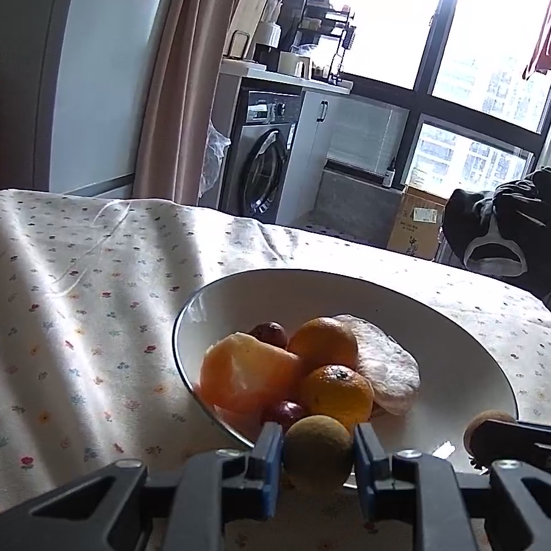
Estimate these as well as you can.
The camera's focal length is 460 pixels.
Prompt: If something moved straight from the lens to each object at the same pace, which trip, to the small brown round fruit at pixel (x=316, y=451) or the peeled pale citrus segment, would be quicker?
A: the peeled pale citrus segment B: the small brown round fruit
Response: B

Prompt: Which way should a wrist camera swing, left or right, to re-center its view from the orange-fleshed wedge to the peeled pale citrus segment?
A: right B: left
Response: A

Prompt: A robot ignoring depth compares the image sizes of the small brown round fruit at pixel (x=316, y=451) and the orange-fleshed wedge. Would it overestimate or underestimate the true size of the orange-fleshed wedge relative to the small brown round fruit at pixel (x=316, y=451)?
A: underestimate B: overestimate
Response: A

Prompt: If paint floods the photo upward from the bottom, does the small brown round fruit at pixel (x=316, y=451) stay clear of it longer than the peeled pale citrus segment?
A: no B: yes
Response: A

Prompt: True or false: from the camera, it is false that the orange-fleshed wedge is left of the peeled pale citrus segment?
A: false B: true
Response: A

